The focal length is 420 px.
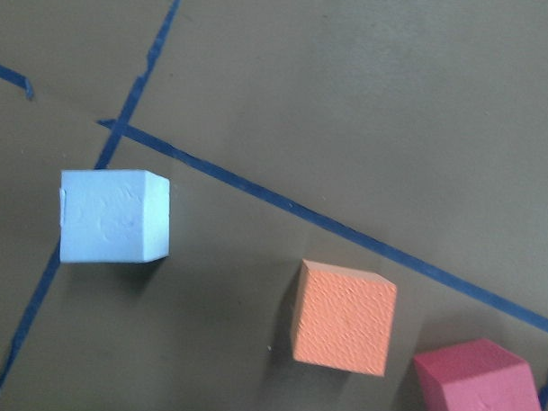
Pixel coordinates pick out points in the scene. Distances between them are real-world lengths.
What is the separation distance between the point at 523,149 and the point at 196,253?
0.910 feet

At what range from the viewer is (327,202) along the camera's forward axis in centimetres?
33.7

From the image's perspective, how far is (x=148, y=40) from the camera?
34.3cm

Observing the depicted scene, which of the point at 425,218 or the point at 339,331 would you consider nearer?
the point at 339,331

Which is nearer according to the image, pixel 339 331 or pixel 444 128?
pixel 339 331

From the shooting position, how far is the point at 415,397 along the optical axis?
1.077 ft

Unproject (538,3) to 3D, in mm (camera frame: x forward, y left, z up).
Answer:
(338, -218, 167)

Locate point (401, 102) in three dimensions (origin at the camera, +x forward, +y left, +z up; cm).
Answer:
(33.8, -10.4, 8.4)

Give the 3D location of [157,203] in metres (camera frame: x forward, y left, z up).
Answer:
(0.306, 0.086, 0.001)

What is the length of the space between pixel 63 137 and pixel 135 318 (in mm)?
160

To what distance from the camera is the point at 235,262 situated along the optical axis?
0.337m

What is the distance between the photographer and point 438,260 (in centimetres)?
33.3

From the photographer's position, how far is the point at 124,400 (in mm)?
335

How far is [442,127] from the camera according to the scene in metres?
0.337

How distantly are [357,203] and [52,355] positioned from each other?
275 millimetres

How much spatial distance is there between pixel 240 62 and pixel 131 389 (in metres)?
0.279

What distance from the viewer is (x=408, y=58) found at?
33.9 cm

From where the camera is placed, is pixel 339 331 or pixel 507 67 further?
pixel 507 67

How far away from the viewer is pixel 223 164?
0.339m

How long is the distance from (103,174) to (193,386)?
0.596ft

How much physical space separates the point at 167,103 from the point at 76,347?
21.1 centimetres
